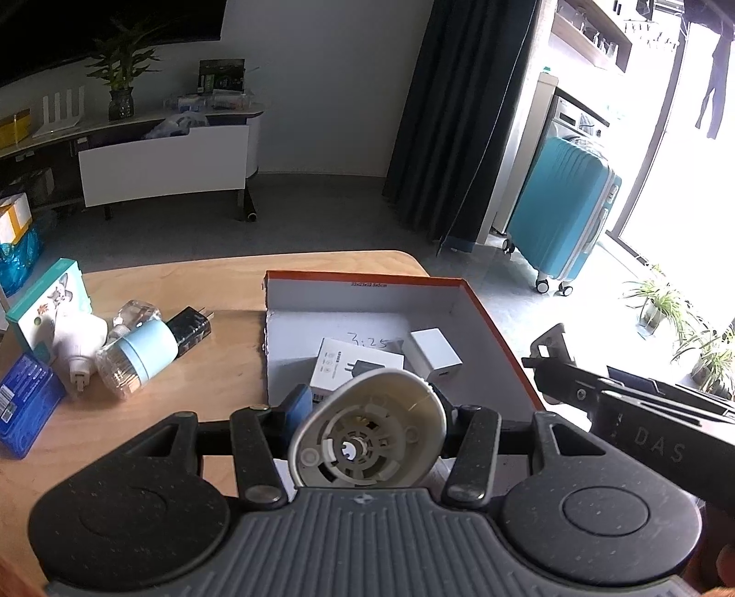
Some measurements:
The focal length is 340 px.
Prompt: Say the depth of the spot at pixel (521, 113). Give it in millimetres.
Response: 1062

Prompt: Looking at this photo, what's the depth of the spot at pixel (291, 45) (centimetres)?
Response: 107.9

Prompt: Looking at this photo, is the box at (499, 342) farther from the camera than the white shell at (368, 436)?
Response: Yes

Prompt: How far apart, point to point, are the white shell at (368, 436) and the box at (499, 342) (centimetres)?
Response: 25.6

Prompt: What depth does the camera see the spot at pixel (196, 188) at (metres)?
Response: 0.990

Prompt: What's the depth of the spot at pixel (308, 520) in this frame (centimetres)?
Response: 5.3

